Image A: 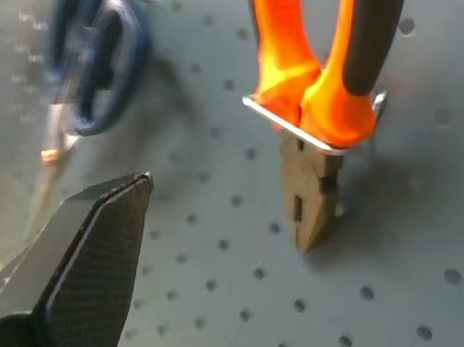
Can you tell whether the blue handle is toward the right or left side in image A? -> left
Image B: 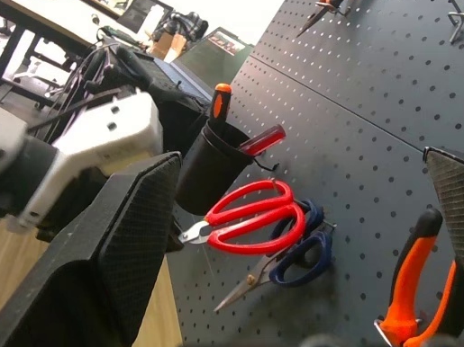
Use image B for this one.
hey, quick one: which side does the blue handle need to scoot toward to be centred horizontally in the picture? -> left
